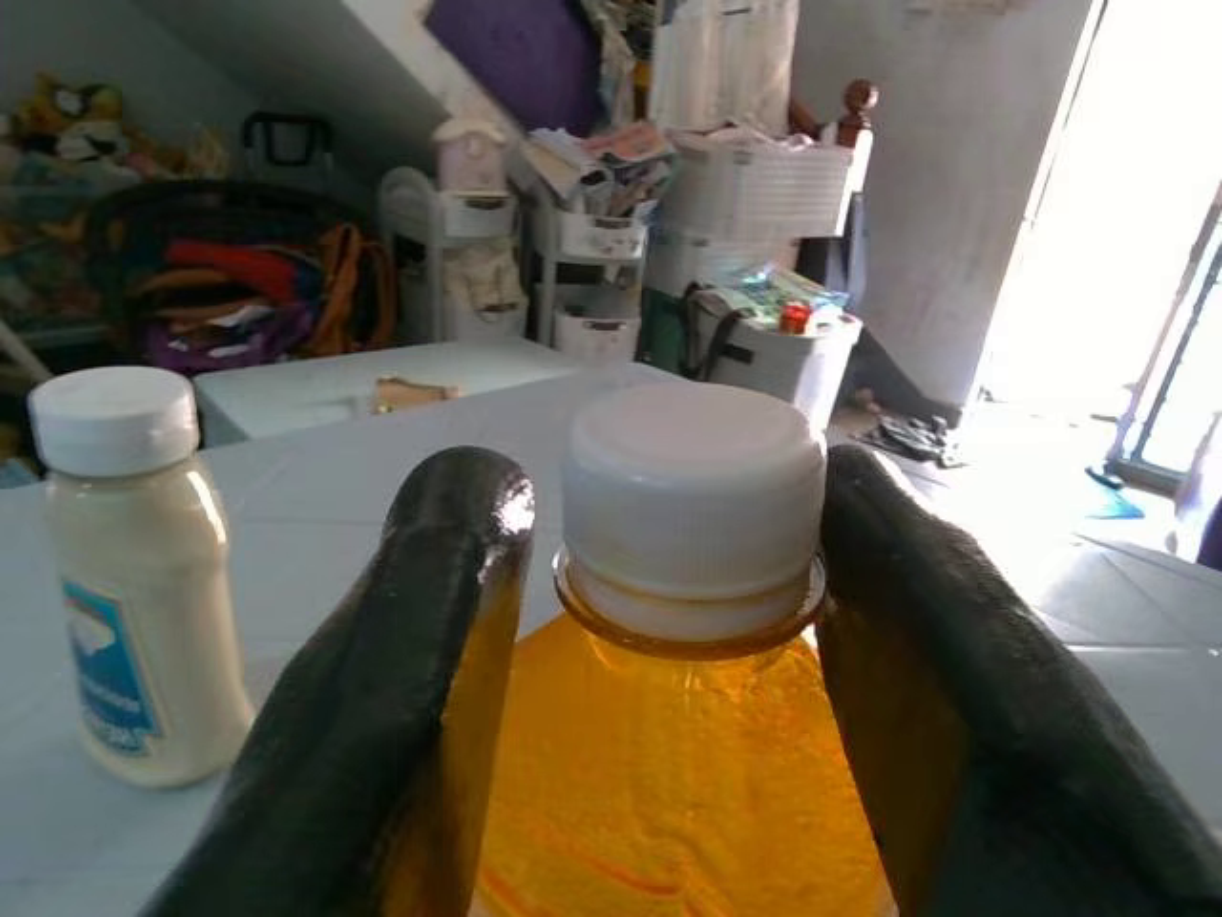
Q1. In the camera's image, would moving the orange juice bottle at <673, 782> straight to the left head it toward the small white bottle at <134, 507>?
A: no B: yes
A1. B

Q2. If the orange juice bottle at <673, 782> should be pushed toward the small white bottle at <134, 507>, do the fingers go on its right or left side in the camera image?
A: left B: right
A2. B

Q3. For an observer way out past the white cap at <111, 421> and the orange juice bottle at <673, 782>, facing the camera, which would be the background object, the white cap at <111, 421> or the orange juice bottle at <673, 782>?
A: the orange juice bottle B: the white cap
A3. A

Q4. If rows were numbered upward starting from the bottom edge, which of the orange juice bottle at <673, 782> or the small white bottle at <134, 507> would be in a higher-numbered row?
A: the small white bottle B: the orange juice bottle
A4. A

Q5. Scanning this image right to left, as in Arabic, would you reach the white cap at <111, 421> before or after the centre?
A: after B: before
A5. A

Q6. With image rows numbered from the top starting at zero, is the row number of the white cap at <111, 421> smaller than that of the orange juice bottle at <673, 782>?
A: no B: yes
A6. B

